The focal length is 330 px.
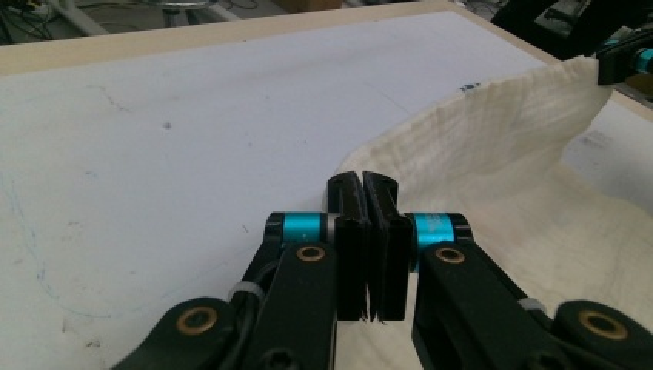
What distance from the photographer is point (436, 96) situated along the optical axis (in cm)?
36.4

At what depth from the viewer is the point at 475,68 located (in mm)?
446

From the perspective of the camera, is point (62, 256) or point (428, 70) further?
point (428, 70)

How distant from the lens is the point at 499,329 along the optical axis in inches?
2.03

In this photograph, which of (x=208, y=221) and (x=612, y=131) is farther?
(x=612, y=131)

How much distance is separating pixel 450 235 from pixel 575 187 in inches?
11.47

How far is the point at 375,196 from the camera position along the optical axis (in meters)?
0.093

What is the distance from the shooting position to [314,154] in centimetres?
25.0

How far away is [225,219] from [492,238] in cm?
17.6

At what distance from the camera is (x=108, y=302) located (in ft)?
0.488

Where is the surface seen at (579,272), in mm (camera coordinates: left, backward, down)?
(-178, -231, 62)

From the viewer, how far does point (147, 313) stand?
14.9cm

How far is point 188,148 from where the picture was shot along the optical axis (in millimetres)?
225

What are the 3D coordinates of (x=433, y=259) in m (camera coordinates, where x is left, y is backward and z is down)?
(-0.023, -0.069, 0.016)

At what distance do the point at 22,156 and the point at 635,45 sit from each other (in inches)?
16.04

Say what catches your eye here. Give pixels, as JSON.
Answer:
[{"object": "cloth", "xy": [499, 154]}]

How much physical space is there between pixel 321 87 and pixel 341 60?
0.073 m

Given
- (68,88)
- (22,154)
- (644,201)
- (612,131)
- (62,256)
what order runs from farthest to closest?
(612,131), (644,201), (68,88), (22,154), (62,256)
